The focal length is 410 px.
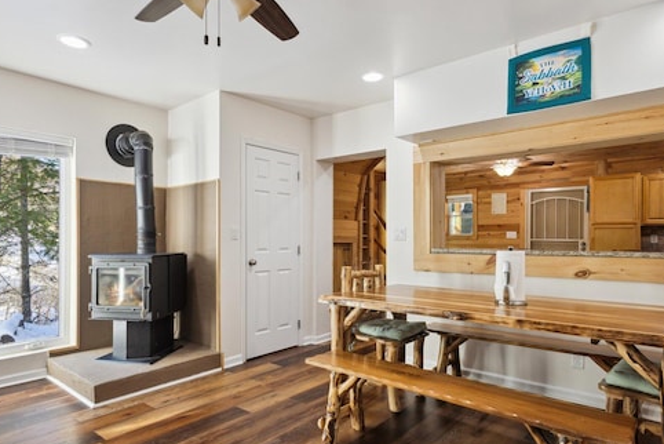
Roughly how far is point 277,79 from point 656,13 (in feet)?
8.24

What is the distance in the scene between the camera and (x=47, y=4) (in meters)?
2.34

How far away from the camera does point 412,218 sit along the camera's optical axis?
373 cm

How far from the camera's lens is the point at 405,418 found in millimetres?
2658

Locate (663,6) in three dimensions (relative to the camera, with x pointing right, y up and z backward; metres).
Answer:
(1.87, 1.21, -2.51)

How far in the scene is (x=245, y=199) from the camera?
3.94 metres

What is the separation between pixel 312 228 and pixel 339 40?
7.23ft

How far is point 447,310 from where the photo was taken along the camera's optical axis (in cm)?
208

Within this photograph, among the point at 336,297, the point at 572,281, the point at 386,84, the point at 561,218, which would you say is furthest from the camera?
the point at 561,218

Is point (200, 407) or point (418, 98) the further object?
point (418, 98)

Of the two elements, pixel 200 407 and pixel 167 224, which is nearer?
pixel 200 407

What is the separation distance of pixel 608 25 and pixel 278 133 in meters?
2.77

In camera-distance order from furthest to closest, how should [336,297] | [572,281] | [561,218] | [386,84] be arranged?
[561,218]
[386,84]
[572,281]
[336,297]

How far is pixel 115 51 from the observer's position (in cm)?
294

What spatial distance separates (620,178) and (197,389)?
5.79 m

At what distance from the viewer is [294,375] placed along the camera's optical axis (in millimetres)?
3447

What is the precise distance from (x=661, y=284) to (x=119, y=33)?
380 cm

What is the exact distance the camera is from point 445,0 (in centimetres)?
245

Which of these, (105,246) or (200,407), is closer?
(200,407)

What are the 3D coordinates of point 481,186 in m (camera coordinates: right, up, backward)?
(2.38, 0.54, -6.75)

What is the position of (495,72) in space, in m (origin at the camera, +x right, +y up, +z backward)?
(1.15, 1.05, -3.05)

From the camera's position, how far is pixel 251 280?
13.0 feet

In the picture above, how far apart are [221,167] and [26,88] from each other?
167 centimetres
